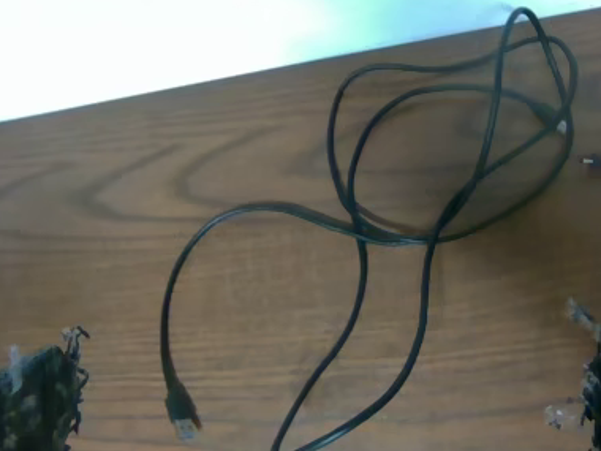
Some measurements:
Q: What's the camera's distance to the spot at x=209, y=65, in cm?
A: 46.1 centimeters
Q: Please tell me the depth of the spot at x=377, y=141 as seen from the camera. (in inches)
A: 16.2 inches
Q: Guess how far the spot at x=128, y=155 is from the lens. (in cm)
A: 46.9 centimeters
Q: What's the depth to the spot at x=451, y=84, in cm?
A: 41.4 centimeters
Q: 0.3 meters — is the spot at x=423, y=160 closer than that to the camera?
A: No
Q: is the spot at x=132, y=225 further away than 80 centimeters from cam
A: No
